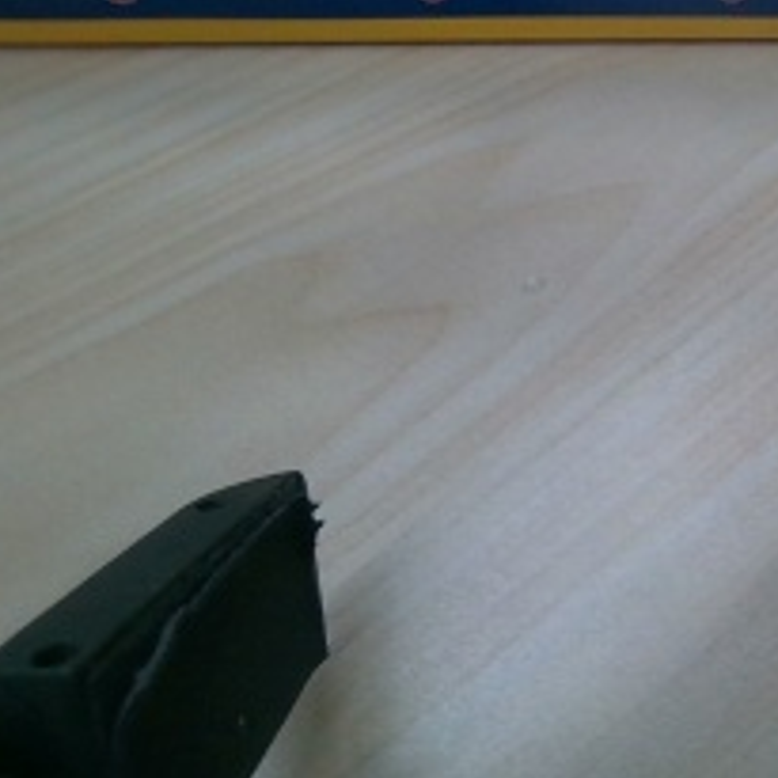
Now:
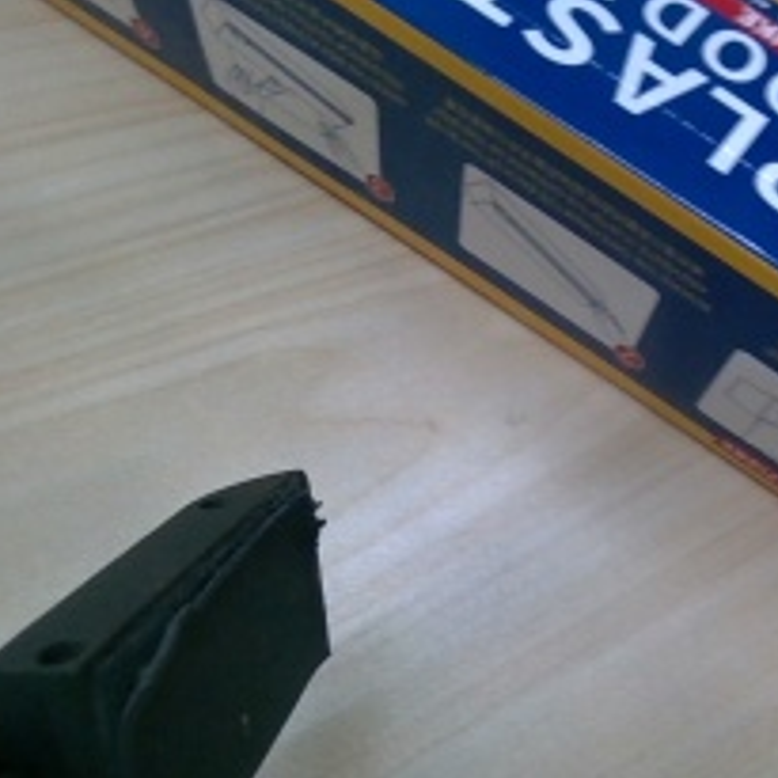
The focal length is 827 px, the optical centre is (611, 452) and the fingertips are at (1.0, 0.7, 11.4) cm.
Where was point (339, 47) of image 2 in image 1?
out of view
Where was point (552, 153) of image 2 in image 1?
out of view
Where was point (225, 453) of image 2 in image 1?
[223, 375]
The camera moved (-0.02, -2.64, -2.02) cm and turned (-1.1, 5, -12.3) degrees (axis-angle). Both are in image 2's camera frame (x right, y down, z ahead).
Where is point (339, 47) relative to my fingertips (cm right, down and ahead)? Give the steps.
Match in image 1: out of view, so can't triangulate
Estimated depth ~ 12.6 cm
Right of the camera = (x - centre x) * depth / focal length = (339 - 611) * 12.6 / 827 = -4.1 cm
Down from the camera = (y - centre y) * depth / focal length = (47 - 452) * 12.6 / 827 = -6.2 cm
From the fingertips = (right, down, depth) - fingertips = (-4.1, -6.2, 12.6) - (1.0, 0.7, 11.4) = (-5.1, -6.9, 1.2) cm
Would the fingertips close on that exact spot? no
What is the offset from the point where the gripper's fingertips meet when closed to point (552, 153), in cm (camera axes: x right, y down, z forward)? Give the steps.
Match in image 1: out of view, so can't triangulate
Estimated depth ~ 11.9 cm
Right of the camera = (x - centre x) * depth / focal length = (552 - 611) * 11.9 / 827 = -0.8 cm
Down from the camera = (y - centre y) * depth / focal length = (153 - 452) * 11.9 / 827 = -4.3 cm
From the fingertips = (right, down, depth) - fingertips = (-0.8, -4.3, 11.9) - (1.0, 0.7, 11.4) = (-1.8, -5.0, 0.5) cm
Would the fingertips close on that exact spot? no
